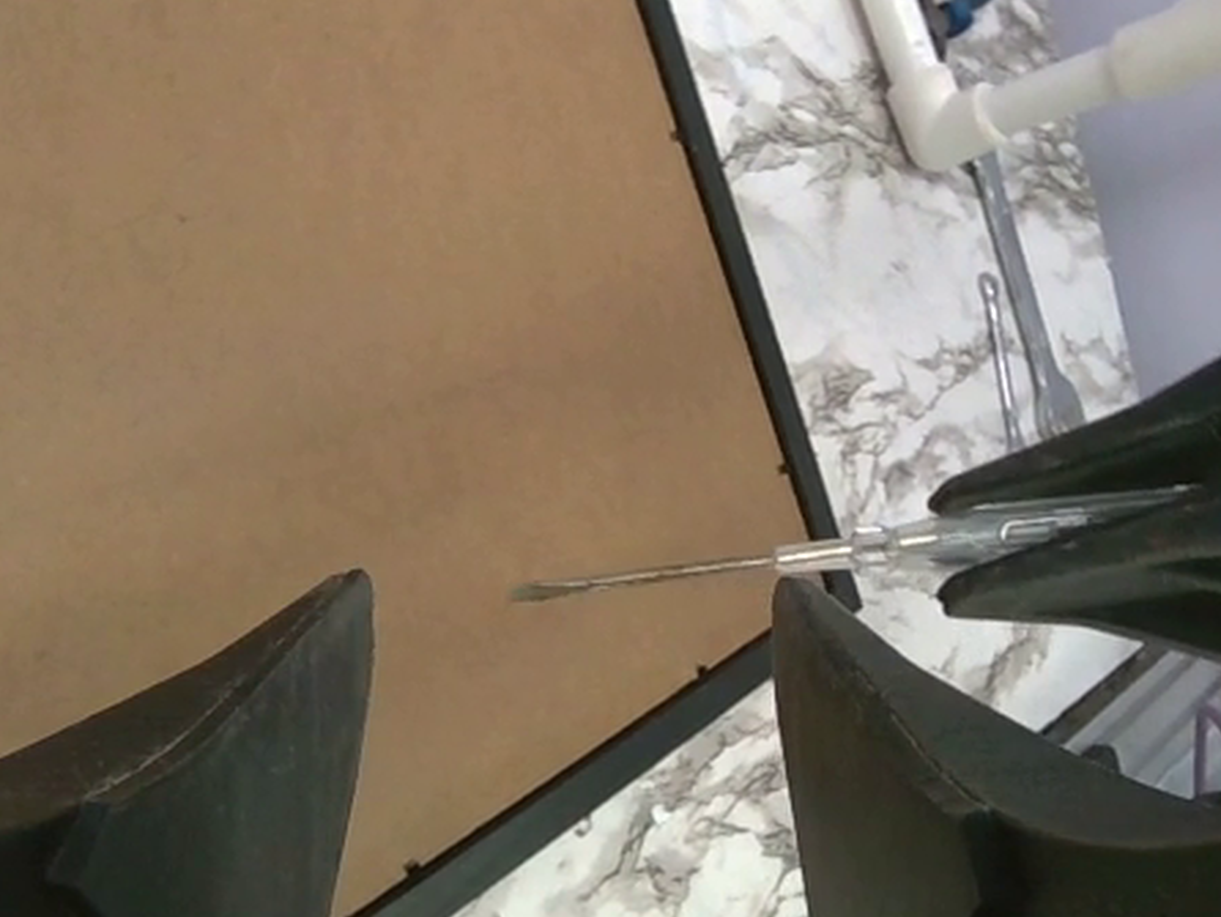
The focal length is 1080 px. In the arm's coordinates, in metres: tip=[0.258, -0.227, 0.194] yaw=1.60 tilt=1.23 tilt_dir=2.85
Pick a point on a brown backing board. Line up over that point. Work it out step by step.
Brown backing board: pixel (217, 198)
Spot straight below the gripper: (157, 656)
Error right in the picture ≈ 0.003 m
Error up in the picture ≈ 0.127 m
Picture right, in the arm's axes = (cos(yaw), sin(yaw)) = (cos(1.60), sin(1.60)) = (-0.029, 1.000)
Picture up, in the arm's axes = (-sin(yaw), cos(yaw)) = (-1.000, -0.029)
Move = error right × picture right + error up × picture up = 0.003 × (-0.029, 1.000) + 0.127 × (-1.000, -0.029) = (-0.127, -0.001) m
New position = tip + move = (0.258, -0.227) + (-0.127, -0.001) = (0.131, -0.228) m
Length of the move = √((-0.127)² + (-0.001)²) = 0.127 m
Lined up before the move (within 0.02 m)? 0.127 ≥ 0.02, so no
